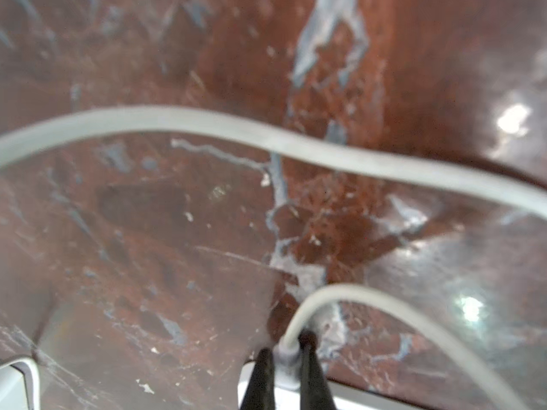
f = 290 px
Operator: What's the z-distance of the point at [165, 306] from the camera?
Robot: ~10.1 centimetres
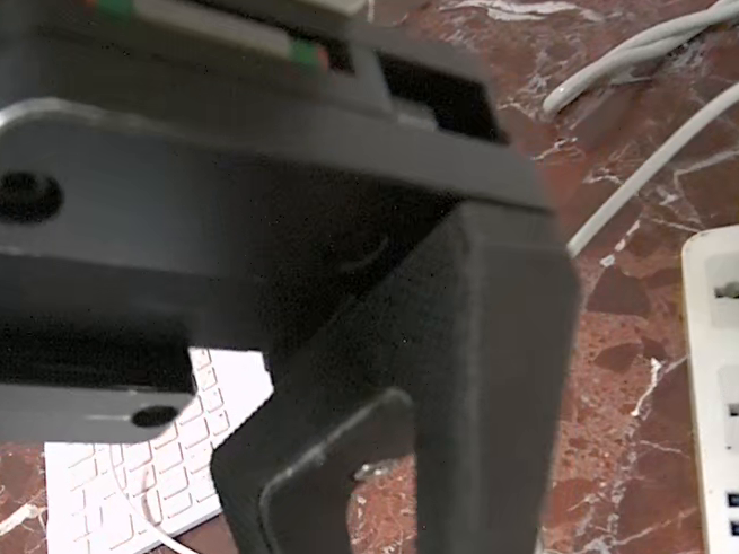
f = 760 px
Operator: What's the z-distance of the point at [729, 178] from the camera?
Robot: ~39.1 centimetres
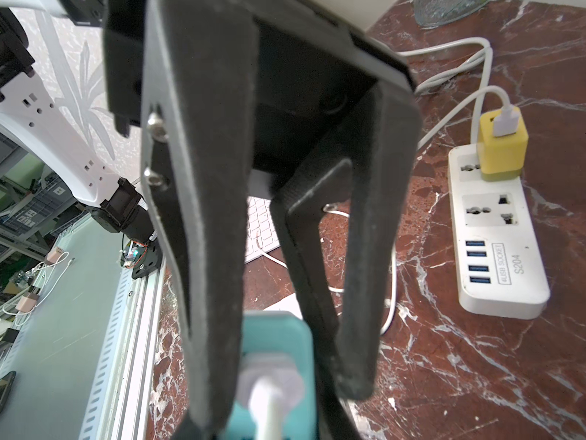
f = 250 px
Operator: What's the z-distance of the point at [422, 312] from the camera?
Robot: ~24.6 centimetres
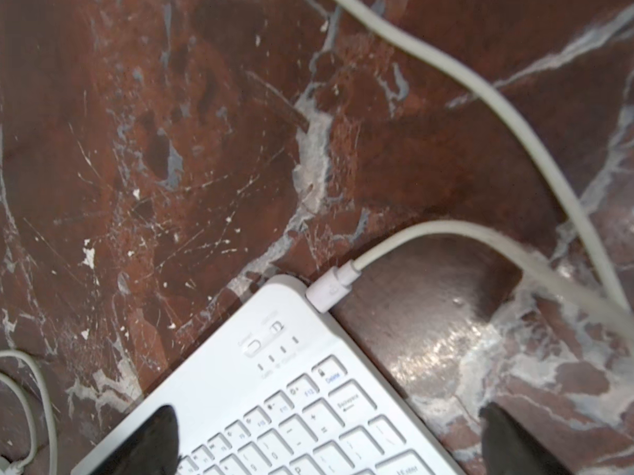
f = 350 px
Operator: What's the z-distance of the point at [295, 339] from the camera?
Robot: ~14.3 centimetres
